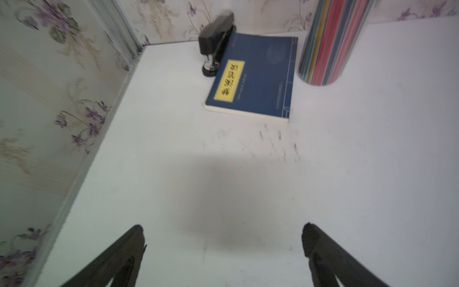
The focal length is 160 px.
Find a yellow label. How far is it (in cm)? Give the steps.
Position in the image: (227, 89)
Edges: (221, 78), (238, 83)
Size in the image = √((238 − 221)² + (83 − 78)²) = 18 px
True size ≈ 3.0 cm
Depth = focal length × true size / size in the image = 160 × 3.0 / 18 = 26.7 cm
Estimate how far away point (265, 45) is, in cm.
30.3
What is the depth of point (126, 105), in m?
0.292
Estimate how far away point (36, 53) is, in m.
0.238
